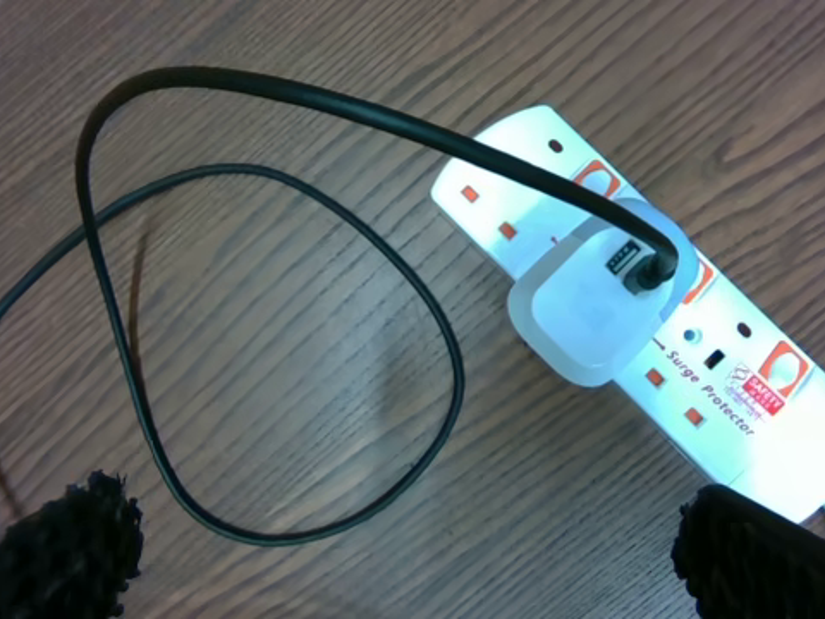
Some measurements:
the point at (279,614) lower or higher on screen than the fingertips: Lower
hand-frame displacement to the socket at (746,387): Right 0.133 m / down 0.054 m / forward 0.123 m
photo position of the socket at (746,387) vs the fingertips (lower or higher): Higher
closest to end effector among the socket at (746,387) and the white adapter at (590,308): The white adapter
